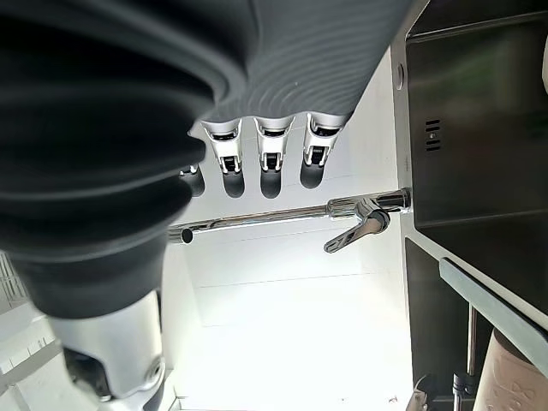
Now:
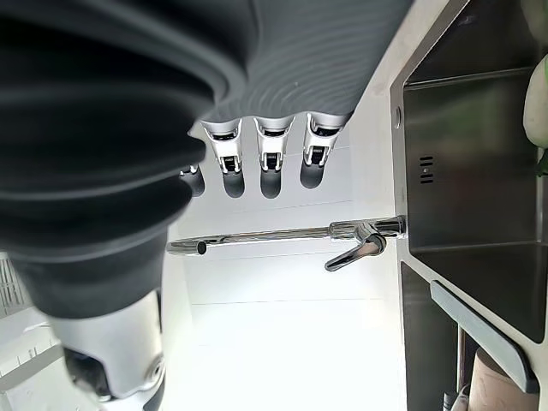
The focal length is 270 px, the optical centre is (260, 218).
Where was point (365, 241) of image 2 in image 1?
[366, 218]
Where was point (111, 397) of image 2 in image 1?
on the gripper
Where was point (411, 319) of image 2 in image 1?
[416, 296]
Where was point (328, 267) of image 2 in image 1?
[327, 248]
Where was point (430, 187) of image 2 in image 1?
[437, 154]
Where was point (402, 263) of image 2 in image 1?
[407, 239]
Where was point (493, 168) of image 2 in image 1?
[506, 130]
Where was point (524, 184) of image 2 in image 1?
[540, 146]
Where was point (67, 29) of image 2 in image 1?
on the gripper
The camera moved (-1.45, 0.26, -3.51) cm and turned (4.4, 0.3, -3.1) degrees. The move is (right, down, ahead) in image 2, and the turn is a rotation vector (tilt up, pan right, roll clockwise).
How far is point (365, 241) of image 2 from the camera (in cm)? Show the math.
Same point in image 1: (366, 218)
Lens distortion: small
Corrected for the turn = (366, 218) rotated by (-4.4, -0.3, 3.1) degrees = (364, 244)
Shift in y = 244 − 241 = 3 px, too small to triangulate
Estimated depth ≈ 49.1 cm
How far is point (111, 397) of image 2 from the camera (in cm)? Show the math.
Same point in image 1: it moves with the camera, so can't triangulate
Estimated depth ≈ 6.8 cm
